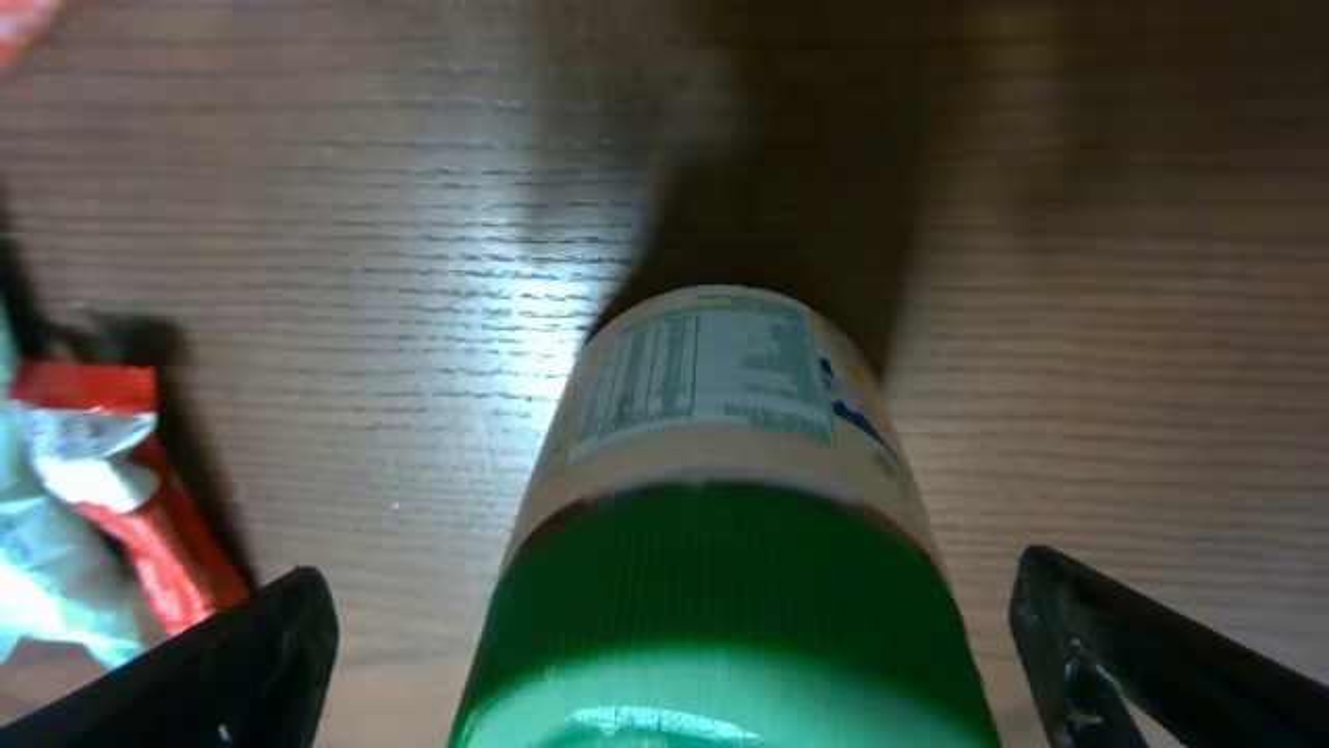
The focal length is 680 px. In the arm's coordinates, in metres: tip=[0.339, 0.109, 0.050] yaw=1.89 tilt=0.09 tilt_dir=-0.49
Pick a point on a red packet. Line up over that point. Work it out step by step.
Red packet: pixel (86, 404)
Spot straight below the gripper: (678, 398)
Error right in the picture ≈ -0.126 m
Error up in the picture ≈ 0.001 m
Picture right, in the arm's axes = (cos(yaw), sin(yaw)) = (cos(1.89), sin(1.89)) = (-0.314, 0.949)
Picture up, in the arm's axes = (-sin(yaw), cos(yaw)) = (-0.949, -0.314)
Move = error right · picture right + error up · picture up = -0.126 · (-0.314, 0.949) + 0.001 · (-0.949, -0.314) = (0.039, -0.120) m
Target = tip + move = (0.339, 0.109) + (0.039, -0.120) = (0.378, -0.011) m
Length of the move = √(0.039² + (-0.120)²) = 0.126 m
Lined up before the move (within 0.02 m)? 0.126 ≥ 0.02, so no
